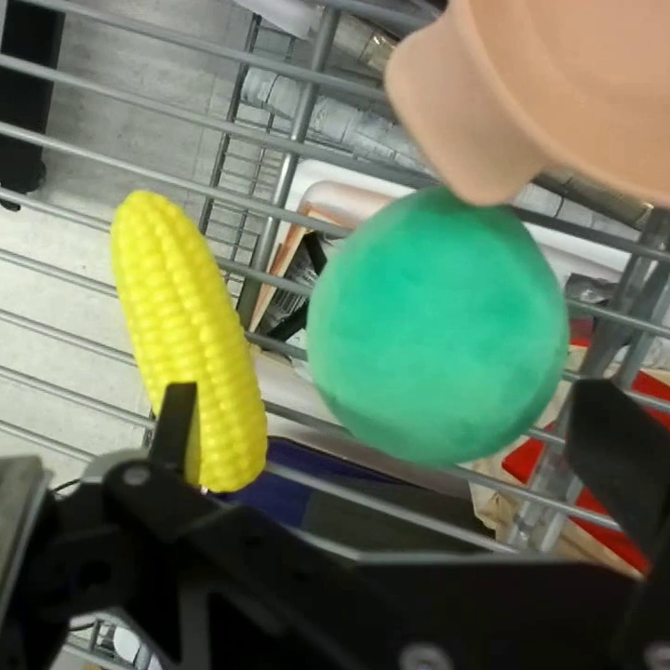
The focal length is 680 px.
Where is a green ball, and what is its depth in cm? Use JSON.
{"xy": [436, 329], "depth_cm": 16.2}
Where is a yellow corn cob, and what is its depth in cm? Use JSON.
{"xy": [188, 345], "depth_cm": 19.4}
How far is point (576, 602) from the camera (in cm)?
9.0
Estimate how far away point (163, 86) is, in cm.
89.8
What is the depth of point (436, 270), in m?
0.164
